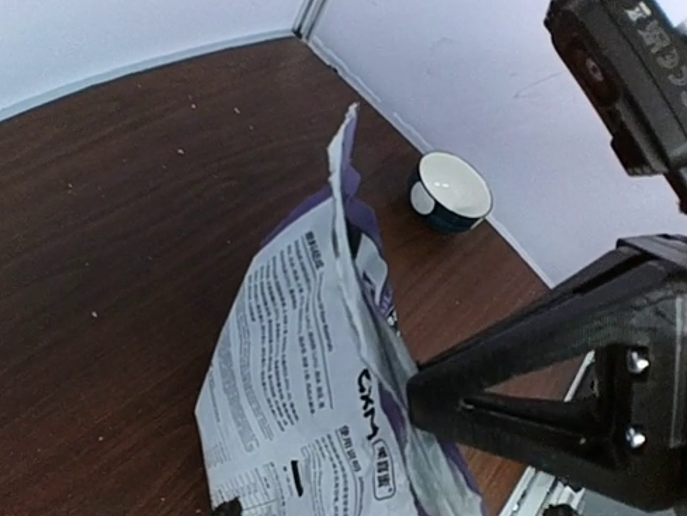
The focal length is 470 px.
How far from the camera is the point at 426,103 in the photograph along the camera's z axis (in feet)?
2.40

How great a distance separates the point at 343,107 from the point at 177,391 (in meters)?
0.48

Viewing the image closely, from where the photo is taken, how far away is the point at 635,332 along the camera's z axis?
0.09 m

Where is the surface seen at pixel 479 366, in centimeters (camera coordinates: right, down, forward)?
(3.5, 2.8, 11.8)

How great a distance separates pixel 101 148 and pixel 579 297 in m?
0.53

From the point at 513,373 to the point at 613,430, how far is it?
1.39 inches

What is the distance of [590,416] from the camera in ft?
0.41

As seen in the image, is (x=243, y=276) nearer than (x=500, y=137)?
Yes

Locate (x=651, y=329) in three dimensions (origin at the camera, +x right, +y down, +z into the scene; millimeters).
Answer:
(70, 16, 91)

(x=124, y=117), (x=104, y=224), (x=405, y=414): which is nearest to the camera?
(x=405, y=414)

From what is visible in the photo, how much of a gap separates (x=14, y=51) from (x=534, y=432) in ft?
2.01

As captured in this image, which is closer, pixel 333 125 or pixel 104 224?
pixel 104 224

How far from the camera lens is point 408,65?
0.72 meters

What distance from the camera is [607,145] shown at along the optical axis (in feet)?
1.87

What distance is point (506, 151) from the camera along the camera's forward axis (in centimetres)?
67.8

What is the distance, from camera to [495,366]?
0.12m

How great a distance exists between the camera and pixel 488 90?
65.4 centimetres

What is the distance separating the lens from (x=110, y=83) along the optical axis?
1.796 ft

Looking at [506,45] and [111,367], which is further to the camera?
[506,45]

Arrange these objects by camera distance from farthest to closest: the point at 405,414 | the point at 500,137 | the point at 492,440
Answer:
the point at 500,137 → the point at 405,414 → the point at 492,440

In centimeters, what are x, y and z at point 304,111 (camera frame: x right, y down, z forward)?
(-5.8, -20.9, 65.7)

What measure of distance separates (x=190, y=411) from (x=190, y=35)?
0.54m

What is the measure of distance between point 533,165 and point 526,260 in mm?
157
